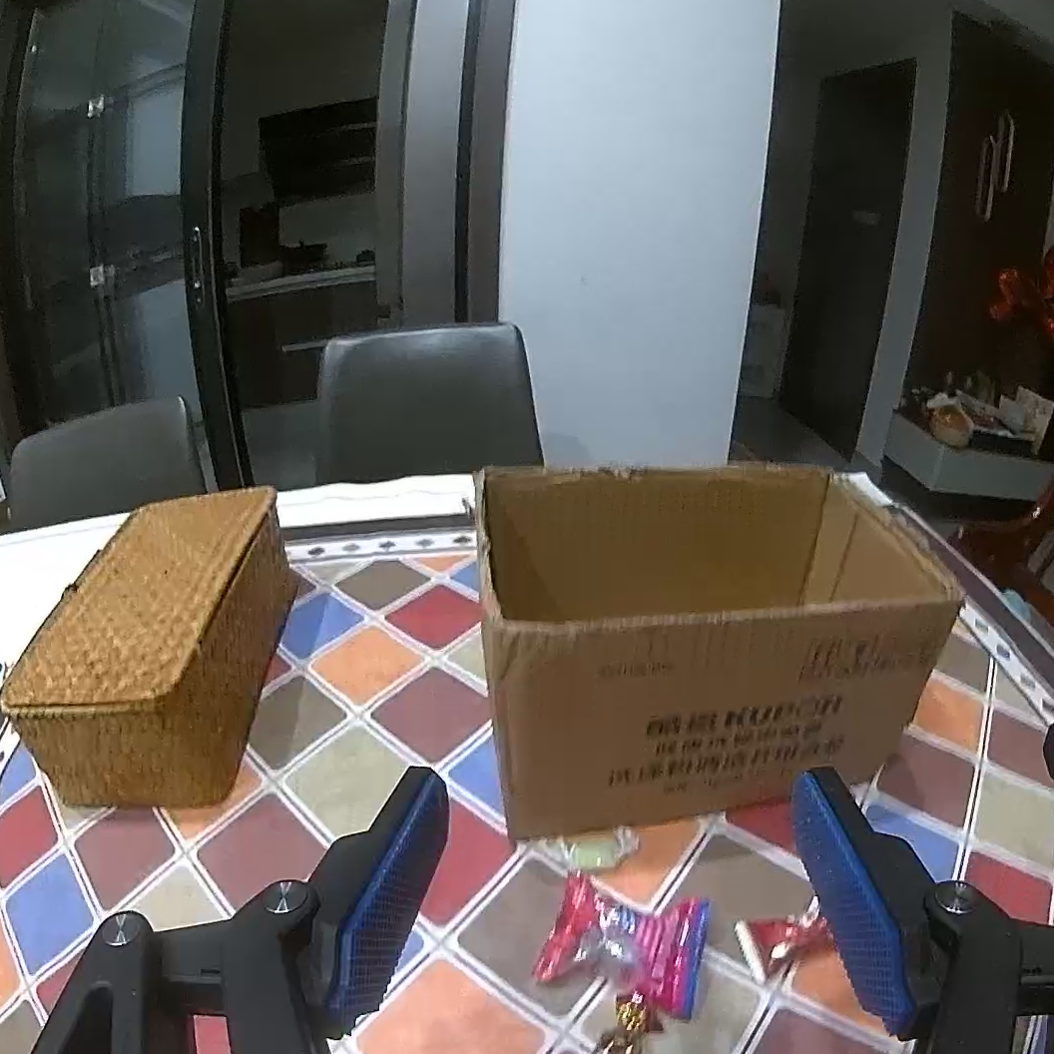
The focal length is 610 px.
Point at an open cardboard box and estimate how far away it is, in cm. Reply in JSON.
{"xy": [707, 658], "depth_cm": 25.3}
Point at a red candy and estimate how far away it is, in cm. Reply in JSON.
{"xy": [782, 937], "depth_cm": 26.3}
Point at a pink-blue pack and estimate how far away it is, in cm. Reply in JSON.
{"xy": [627, 947], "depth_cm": 24.8}
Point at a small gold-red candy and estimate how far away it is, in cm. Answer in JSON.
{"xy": [612, 1052], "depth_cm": 21.5}
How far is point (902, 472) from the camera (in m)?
2.41
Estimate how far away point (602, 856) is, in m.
0.31
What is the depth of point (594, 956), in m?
0.25
